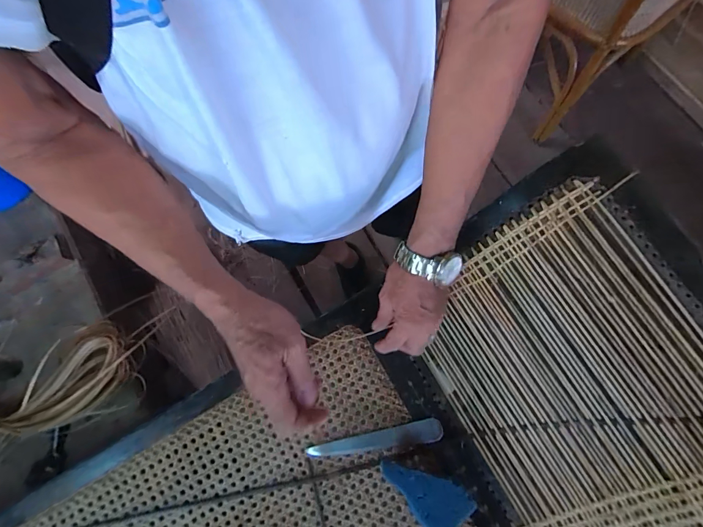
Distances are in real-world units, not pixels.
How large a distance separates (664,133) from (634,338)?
1446 mm

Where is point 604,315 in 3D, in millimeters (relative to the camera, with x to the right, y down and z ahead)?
(291, 60, 397)

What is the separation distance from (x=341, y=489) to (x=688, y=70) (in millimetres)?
1766

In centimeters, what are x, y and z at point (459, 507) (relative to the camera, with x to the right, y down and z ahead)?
(12.6, 28.3, 39.9)

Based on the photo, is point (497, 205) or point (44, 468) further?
point (44, 468)

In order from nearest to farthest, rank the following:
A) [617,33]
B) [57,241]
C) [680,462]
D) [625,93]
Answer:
[680,462]
[57,241]
[617,33]
[625,93]

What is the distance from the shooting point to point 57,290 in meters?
0.616

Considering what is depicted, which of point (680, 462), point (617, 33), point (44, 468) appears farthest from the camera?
point (617, 33)

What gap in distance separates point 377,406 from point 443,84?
40.1 centimetres

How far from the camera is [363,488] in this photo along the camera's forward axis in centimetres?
45.3

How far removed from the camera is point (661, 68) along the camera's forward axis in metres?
1.306

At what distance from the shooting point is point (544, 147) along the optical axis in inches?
50.87

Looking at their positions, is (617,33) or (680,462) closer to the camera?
(680,462)

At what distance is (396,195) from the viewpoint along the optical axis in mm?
500

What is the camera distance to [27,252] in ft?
2.028

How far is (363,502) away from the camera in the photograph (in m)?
0.450

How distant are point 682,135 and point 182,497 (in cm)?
189.0

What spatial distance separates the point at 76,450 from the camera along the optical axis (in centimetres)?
56.0

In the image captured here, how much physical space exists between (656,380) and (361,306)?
35.2 cm

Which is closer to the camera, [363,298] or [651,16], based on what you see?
[363,298]

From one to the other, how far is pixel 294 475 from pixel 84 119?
18.38 inches

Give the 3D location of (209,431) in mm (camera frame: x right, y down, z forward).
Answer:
(-196, 232, 475)

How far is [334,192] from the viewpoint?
345 millimetres
